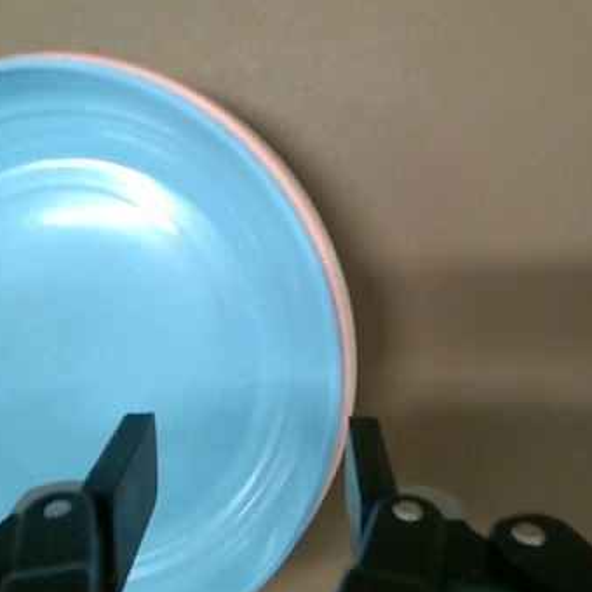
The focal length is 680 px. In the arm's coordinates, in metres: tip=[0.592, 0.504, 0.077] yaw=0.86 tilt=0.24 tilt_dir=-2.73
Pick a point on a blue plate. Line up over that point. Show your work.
Blue plate: pixel (53, 246)
Where the gripper would land: (302, 389)
Error right in the picture ≈ -0.098 m
Error up in the picture ≈ 0.046 m
Picture right, in the arm's axes = (cos(yaw), sin(yaw)) = (cos(0.86), sin(0.86)) = (0.652, 0.758)
Picture up, in the arm's axes = (-sin(yaw), cos(yaw)) = (-0.758, 0.652)
Move = error right · picture right + error up · picture up = -0.098 · (0.652, 0.758) + 0.046 · (-0.758, 0.652) = (-0.099, -0.044) m
New position = tip + move = (0.592, 0.504) + (-0.099, -0.044) = (0.493, 0.460) m
Distance to move = √((-0.099)² + (-0.044)²) = 0.108 m
Lined up before moving (within 0.02 m)? 0.108 ≥ 0.02, so no
